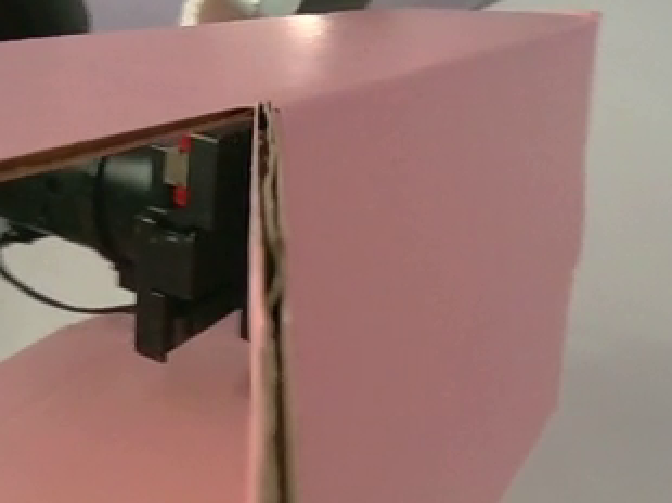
foreground pick, the spot at (x=109, y=16) vs the spot at (x=24, y=9): The spot at (x=24, y=9).
the spot at (x=194, y=282) distance from viewpoint: 20.4 centimeters.
the spot at (x=217, y=304) distance to camera: 21.5 centimeters.
range the spot at (x=109, y=16) to the spot at (x=649, y=109): 43.3 centimeters.
distance camera to the spot at (x=152, y=159): 22.6 centimeters.
